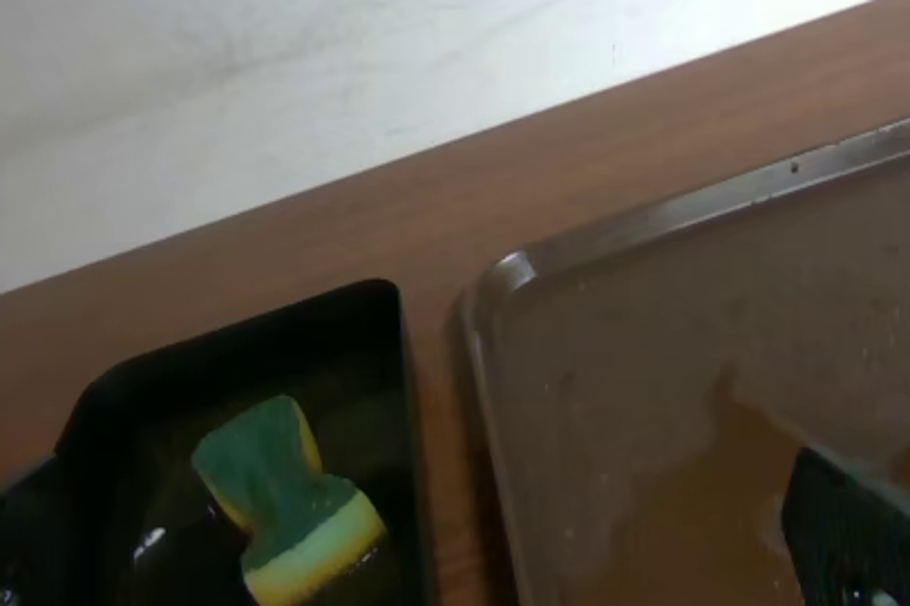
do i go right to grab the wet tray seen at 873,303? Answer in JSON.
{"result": true}
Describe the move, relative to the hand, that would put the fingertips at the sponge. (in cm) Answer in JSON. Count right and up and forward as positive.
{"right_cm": -5, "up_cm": -15, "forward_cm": 14}
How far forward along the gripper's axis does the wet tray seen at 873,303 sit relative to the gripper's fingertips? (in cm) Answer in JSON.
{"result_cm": 20}
